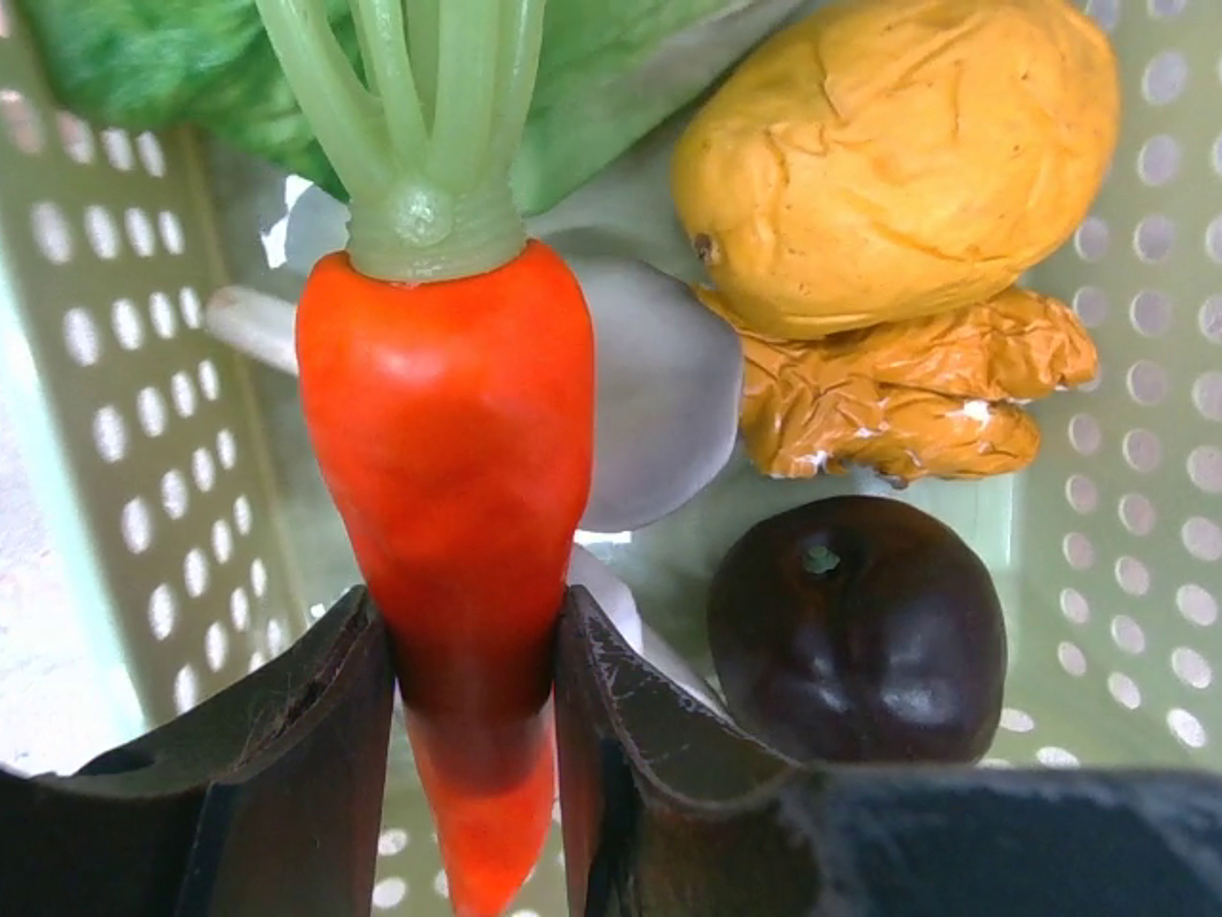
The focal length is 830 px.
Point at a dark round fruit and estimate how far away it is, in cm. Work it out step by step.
Location: (858, 629)
Edges: (709, 629), (1003, 629)
Size in pixels = 1003 - 709 = 294 px
Real size: about 6.1 cm
Distance = focal length * real size / size in pixels = 830 * 6.1 / 294 = 17.2 cm
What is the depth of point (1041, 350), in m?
0.18
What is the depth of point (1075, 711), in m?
0.21
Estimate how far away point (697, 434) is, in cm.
14.9
